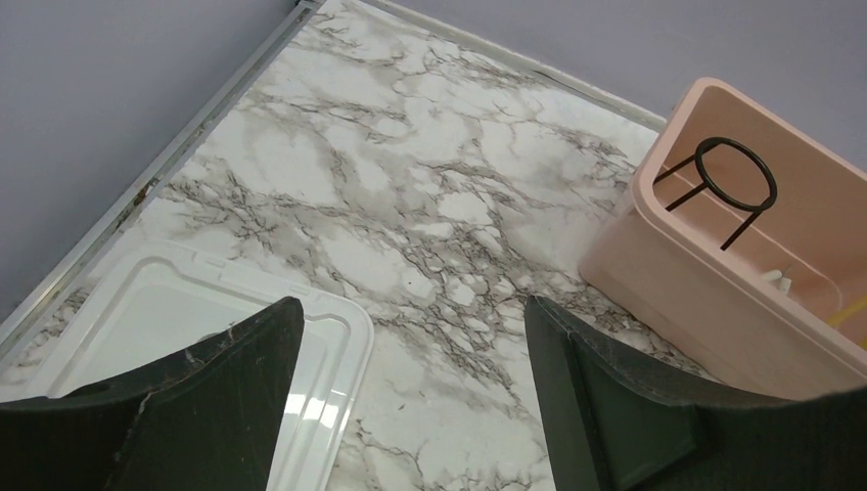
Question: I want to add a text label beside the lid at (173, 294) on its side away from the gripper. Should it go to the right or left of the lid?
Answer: left

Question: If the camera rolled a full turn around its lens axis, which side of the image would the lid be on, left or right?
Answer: left

